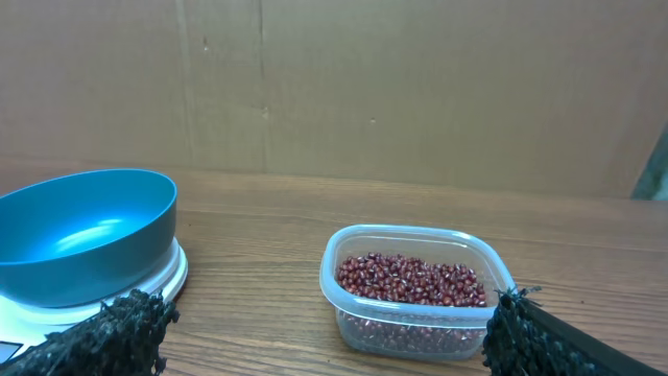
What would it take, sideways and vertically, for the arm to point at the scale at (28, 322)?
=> Needs 0.250 meters left and 0.146 meters down to point at the scale.
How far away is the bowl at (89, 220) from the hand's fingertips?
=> It measures 0.389 meters.
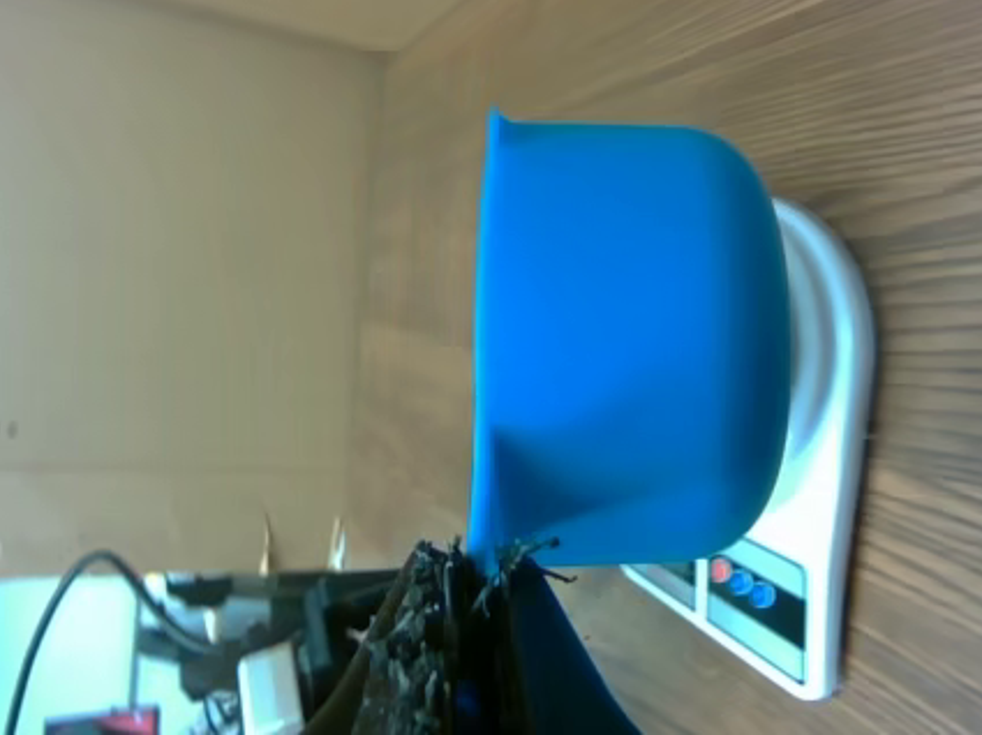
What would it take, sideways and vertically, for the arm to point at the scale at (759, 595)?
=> Needs 0.123 meters right and 0.192 meters down to point at the scale.
